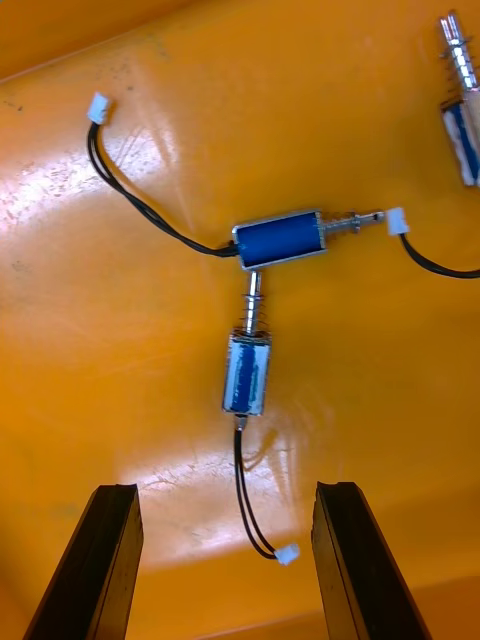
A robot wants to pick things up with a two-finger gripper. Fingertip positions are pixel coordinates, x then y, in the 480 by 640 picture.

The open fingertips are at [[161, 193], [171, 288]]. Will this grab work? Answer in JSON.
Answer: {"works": false, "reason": "slips"}

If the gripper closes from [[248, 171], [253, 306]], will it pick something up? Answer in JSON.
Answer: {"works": true}

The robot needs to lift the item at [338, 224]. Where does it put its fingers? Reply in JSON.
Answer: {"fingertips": [[259, 293], [262, 178]]}

